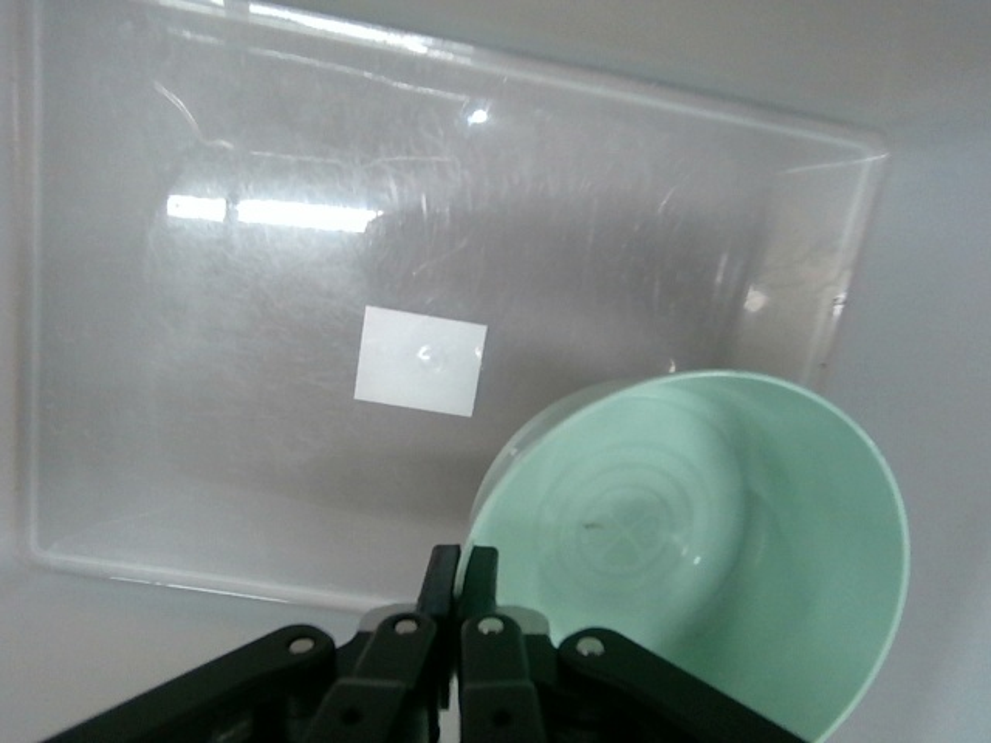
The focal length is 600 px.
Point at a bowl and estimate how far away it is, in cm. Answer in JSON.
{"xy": [696, 542], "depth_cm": 21.4}
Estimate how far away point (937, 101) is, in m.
0.21
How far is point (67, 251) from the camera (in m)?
0.21
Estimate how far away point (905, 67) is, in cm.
20.6
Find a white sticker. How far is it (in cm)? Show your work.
Position in the image: (418, 359)
Edges: (359, 352), (478, 371)
Span in the image = sqrt((478 - 359)**2 + (371 - 352)**2) = 121 px
Physical span ~ 4.5 cm
Depth = focal length * physical span / span in the image = 600 * 4.5 / 121 = 22.3 cm
